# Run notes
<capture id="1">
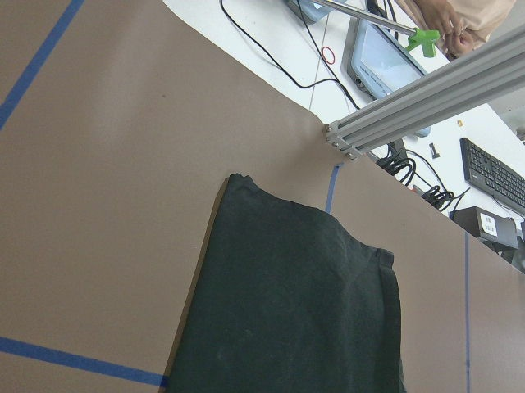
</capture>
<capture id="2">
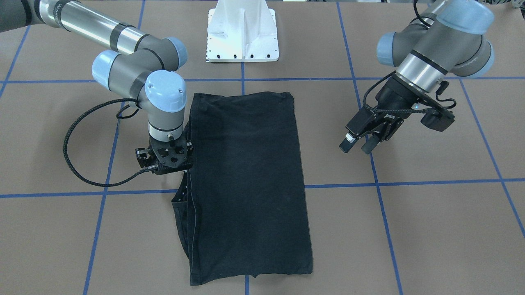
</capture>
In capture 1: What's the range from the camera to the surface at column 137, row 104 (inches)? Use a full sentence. The picture puts the surface at column 137, row 104 at a depth of 16.4 inches.
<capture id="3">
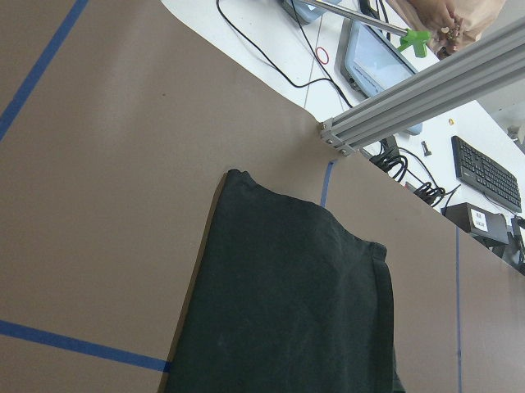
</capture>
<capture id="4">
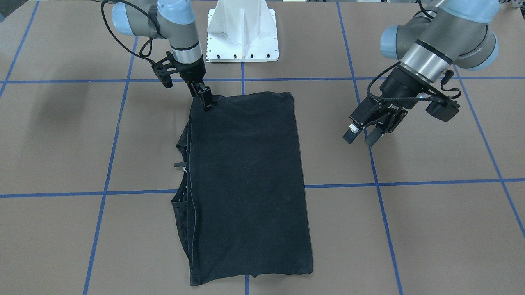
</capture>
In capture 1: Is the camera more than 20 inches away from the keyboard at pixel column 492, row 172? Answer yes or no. Yes
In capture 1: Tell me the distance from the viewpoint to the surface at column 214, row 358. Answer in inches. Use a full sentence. The surface at column 214, row 358 lies at roughly 15.6 inches from the camera.
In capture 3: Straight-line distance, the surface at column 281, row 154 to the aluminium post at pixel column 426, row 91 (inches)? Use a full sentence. The direct distance between the surface at column 281, row 154 and the aluminium post at pixel column 426, row 91 works out to 8.2 inches.
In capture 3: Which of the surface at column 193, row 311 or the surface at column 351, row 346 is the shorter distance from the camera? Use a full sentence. When the surface at column 193, row 311 and the surface at column 351, row 346 are compared by distance to the camera, the closer is the surface at column 193, row 311.
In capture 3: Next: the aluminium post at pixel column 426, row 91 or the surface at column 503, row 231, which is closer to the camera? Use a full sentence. Checking the aluminium post at pixel column 426, row 91 against the surface at column 503, row 231, the one with less depth is the aluminium post at pixel column 426, row 91.
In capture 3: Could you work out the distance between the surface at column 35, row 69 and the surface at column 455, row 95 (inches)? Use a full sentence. The segment joining the surface at column 35, row 69 and the surface at column 455, row 95 has a length of 18.7 inches.
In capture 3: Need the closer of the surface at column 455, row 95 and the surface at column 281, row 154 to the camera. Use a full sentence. Checking the surface at column 455, row 95 against the surface at column 281, row 154, the one with less depth is the surface at column 455, row 95.
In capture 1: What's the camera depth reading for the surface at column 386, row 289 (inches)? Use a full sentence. The z-distance from the camera to the surface at column 386, row 289 is 23.1 inches.
